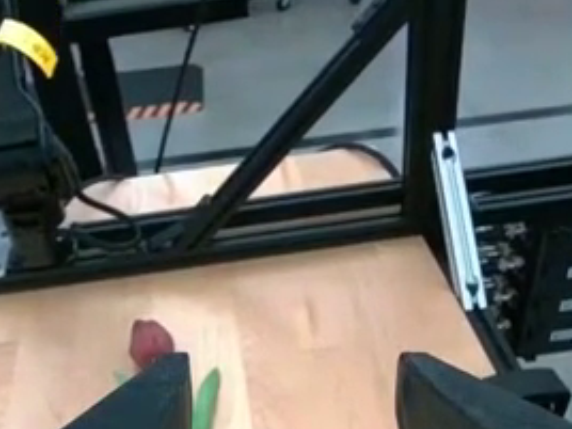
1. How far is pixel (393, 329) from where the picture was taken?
Pixel (393, 329) sits 0.568 meters from the camera.
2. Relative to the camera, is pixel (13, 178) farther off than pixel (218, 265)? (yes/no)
No
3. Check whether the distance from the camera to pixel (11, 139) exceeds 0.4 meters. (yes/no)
Yes
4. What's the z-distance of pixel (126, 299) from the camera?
Pixel (126, 299) has a depth from the camera of 0.618 meters.
